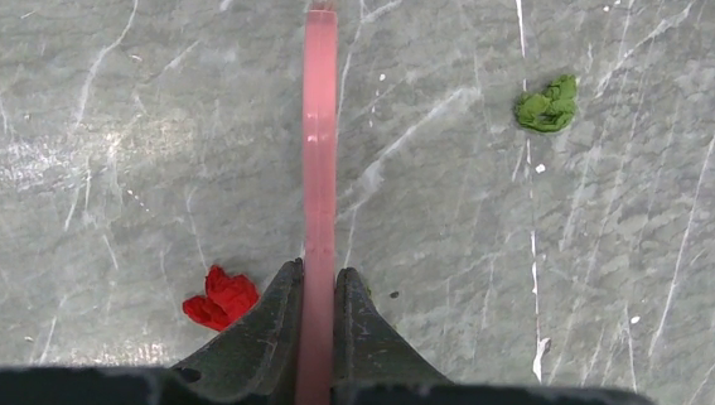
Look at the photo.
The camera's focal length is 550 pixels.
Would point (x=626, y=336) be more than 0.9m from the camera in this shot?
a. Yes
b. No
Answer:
b. No
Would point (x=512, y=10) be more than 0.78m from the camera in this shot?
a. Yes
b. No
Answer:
b. No
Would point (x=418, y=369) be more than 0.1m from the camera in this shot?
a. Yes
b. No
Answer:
b. No
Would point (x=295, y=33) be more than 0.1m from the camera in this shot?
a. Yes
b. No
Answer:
a. Yes
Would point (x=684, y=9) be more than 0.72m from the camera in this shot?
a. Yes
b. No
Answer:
b. No
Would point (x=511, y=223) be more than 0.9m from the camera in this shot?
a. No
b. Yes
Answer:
a. No
